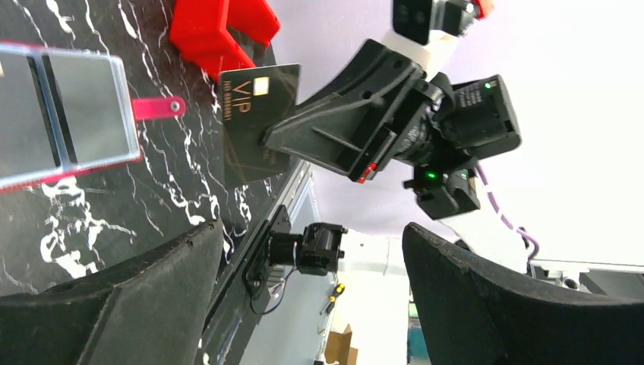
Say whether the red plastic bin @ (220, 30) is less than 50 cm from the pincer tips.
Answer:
yes
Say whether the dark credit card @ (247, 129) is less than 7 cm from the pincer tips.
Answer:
no
